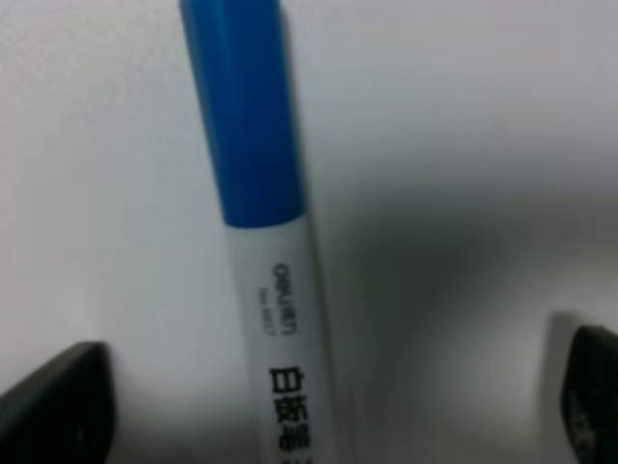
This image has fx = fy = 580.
Depth check: which is nearer the camera, the spot at pixel [461, 313] or the spot at pixel [20, 419]? -> Of the spot at pixel [461, 313] and the spot at pixel [20, 419], the lower depth value goes to the spot at pixel [20, 419].
Which sits closer to the camera, the spot at pixel [256, 141] or the spot at pixel [377, 260], in this frame? -> Between the spot at pixel [256, 141] and the spot at pixel [377, 260], the one closer to the camera is the spot at pixel [256, 141].
I need the actual distance from the spot at pixel [461, 34] to the spot at pixel [256, 141], not the on-screen one. -> Straight-line distance, the spot at pixel [461, 34] to the spot at pixel [256, 141]: 4.2 centimeters.
What's the 3D distance the spot at pixel [20, 419] to the spot at pixel [377, 260]? -> The 3D distance between the spot at pixel [20, 419] and the spot at pixel [377, 260] comes to 6.8 centimeters.
How far back from the lens is the spot at pixel [461, 34]? -> In camera coordinates, the spot at pixel [461, 34] has a depth of 10.3 centimeters.
If I drew a straight line from the spot at pixel [461, 313] to the spot at pixel [171, 202], how long would it be? -> Between the spot at pixel [461, 313] and the spot at pixel [171, 202], the distance is 6.3 centimeters.
Depth of the spot at pixel [27, 333] from the viewer? -> The depth at the spot at pixel [27, 333] is 11.0 centimeters.
